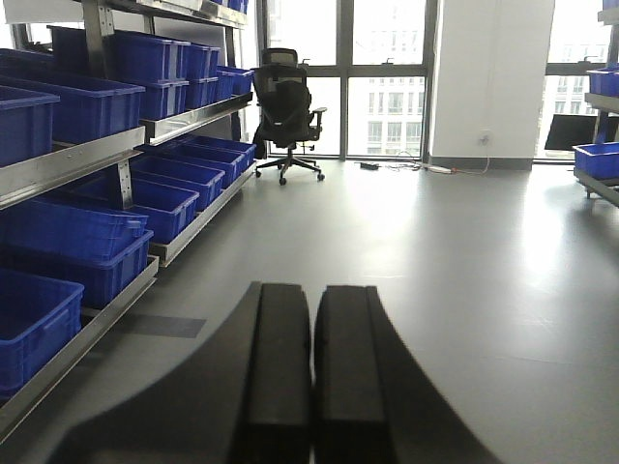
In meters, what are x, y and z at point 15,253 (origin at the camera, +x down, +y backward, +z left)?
(0.142, -1.578, 0.914)

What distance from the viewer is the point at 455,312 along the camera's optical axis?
1883mm

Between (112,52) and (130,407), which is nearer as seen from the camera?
(130,407)

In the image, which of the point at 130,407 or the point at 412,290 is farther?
the point at 412,290

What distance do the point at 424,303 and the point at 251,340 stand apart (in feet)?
6.465

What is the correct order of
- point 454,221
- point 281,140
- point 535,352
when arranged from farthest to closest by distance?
point 281,140 > point 454,221 > point 535,352

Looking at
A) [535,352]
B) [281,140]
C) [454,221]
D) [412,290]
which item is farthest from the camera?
[281,140]

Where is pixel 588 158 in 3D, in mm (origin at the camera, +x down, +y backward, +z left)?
(-325, -2993, -1813)

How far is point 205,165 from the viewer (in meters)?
2.933

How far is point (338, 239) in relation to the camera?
104.16 inches

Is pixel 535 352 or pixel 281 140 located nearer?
pixel 535 352

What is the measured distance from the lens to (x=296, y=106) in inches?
147.44

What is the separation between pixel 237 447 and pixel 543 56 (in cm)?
447.5

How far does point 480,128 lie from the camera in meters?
4.066

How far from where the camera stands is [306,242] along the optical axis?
261.4 centimetres

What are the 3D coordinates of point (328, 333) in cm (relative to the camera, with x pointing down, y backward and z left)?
(2.4, -9.5, -0.6)

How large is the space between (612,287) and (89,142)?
2.112 m

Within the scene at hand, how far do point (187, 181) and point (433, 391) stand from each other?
2.491 metres

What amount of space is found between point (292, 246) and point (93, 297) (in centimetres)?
115.7

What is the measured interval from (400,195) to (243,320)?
336.6 centimetres

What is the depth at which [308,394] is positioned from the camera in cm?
8.1

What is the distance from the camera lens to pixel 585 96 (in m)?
3.135

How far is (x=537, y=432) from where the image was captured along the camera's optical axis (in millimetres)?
1290
